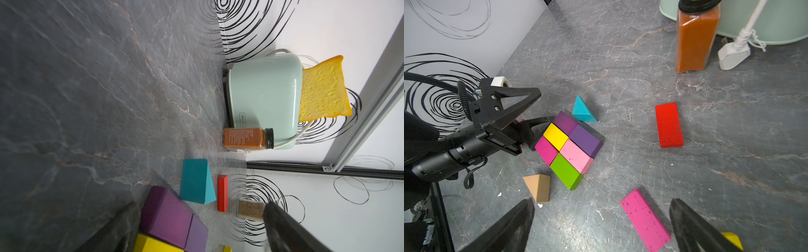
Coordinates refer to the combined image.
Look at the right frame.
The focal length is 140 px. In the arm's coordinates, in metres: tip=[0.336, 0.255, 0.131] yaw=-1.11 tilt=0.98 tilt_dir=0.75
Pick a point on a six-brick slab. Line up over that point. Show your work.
Six-brick slab: pixel (570, 148)
Going straight down, the gripper lands at: (635, 203)
Error right in the image ≈ -0.108 m
Error up in the image ≈ 0.082 m
Image right, in the arm's axes = (cos(yaw), sin(yaw)) = (cos(-1.11), sin(-1.11)) = (0.445, -0.896)
Image up, in the arm's axes = (-sin(yaw), cos(yaw)) = (0.896, 0.445)
Move = error right × image right + error up × image up = -0.108 × (0.445, -0.896) + 0.082 × (0.896, 0.445) = (0.025, 0.133) m
Goal = tip + move = (0.336, 0.255) + (0.025, 0.133) = (0.361, 0.388) m
Distance to move = √(0.025² + 0.133²) = 0.135 m
Already lined up (within 0.02 m)? 0.135 ≥ 0.02, so no
